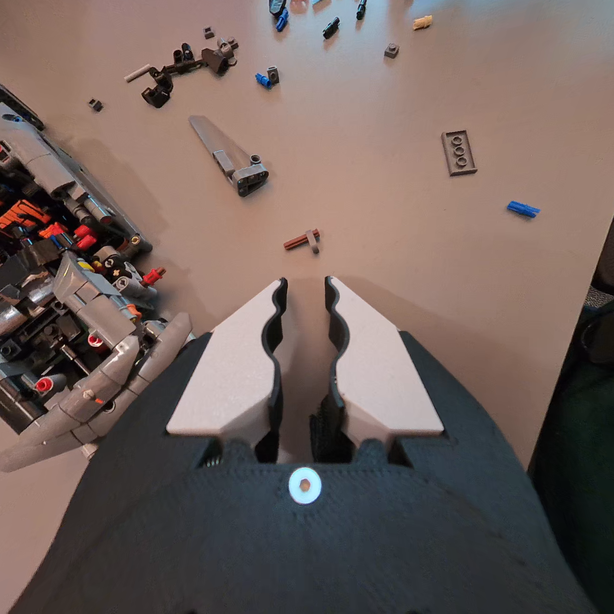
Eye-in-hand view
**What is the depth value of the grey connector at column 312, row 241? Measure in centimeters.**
16.0 cm

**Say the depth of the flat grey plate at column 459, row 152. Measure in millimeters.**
169 mm

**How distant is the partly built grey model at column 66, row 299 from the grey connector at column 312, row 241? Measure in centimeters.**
12.9 cm

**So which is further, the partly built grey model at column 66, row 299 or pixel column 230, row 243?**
pixel column 230, row 243

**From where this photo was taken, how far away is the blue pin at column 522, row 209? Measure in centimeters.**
15.2 cm

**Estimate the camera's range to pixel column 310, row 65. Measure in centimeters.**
19.9 cm

